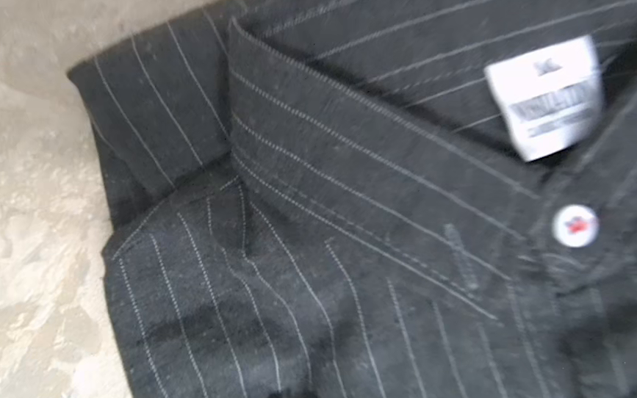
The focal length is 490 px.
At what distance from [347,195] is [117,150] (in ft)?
0.253

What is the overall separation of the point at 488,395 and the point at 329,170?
0.077 m

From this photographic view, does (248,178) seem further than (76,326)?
No

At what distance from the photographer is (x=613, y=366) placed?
0.147 m

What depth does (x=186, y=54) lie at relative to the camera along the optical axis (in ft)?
0.479

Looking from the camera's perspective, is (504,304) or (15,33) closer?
(504,304)

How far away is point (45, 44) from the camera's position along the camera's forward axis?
0.172 m

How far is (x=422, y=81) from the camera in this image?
0.472 ft

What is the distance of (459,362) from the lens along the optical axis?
0.507ft

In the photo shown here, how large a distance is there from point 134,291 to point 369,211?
80 millimetres

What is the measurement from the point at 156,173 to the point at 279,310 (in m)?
0.057

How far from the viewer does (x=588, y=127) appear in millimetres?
143

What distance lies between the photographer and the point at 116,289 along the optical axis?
0.535ft

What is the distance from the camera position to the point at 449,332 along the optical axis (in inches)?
6.09

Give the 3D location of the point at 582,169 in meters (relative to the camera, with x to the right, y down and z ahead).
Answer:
(0.071, -0.008, 0.138)

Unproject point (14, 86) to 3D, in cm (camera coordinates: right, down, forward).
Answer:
(-11.3, -4.0, 17.3)

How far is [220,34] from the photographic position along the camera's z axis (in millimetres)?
146

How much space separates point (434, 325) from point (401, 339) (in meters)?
0.011

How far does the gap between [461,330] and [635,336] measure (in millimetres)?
46

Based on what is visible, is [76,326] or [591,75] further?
[76,326]

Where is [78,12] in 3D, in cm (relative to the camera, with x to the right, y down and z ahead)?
(-8.9, -6.6, 17.2)
